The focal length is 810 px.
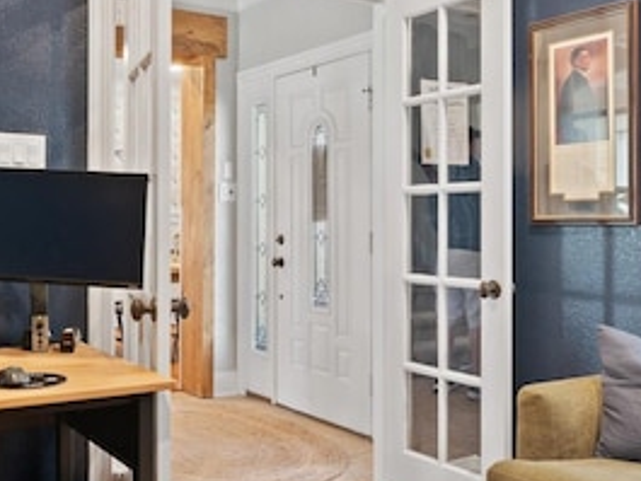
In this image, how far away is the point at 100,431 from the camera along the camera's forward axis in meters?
2.18

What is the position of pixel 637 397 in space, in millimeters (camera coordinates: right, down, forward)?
(902, 455, 2482)

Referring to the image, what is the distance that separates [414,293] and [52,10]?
1.78 meters

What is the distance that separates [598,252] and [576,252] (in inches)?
3.6

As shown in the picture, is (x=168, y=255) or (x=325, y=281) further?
(x=325, y=281)

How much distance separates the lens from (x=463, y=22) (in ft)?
10.5

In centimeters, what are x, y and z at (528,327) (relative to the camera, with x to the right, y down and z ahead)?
(85, 36, 352)

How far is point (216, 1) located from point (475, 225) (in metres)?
2.91

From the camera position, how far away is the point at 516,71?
3549 millimetres

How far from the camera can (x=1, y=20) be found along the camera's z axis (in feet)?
8.26

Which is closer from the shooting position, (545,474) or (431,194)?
(545,474)

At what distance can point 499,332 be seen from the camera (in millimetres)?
3011

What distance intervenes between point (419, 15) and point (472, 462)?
1769 millimetres

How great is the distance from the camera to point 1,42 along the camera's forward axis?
2519mm

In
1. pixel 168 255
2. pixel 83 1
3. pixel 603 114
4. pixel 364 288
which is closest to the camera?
pixel 168 255

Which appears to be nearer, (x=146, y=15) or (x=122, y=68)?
(x=146, y=15)

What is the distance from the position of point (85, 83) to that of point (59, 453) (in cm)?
124

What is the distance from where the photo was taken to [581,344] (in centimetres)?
333

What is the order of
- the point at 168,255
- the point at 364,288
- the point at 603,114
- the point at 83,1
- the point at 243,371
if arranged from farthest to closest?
the point at 243,371, the point at 364,288, the point at 603,114, the point at 83,1, the point at 168,255

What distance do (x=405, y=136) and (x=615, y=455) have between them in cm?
148

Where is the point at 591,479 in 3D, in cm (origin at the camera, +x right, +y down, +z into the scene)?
(71, 64, 227)

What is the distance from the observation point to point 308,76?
4.91m

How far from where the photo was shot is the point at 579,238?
3.34 m
